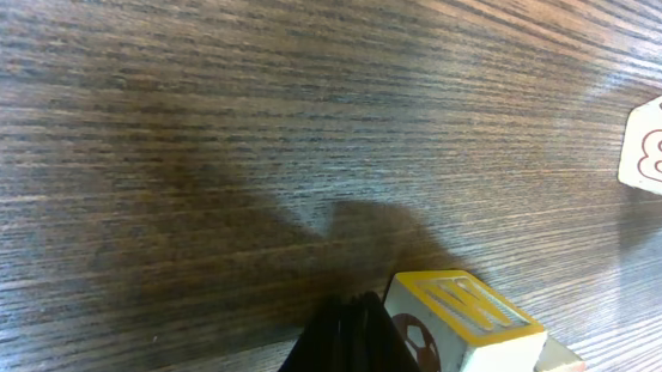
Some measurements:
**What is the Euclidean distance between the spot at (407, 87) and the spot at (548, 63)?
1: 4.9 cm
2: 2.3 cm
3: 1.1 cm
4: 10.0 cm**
1

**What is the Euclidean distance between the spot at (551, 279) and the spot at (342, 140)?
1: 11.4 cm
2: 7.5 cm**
1

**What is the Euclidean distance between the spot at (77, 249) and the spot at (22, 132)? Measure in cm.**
2.1 cm

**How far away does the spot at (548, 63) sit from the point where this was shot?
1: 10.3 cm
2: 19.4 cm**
1

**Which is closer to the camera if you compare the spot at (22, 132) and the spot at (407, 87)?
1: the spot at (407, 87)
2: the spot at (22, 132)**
2

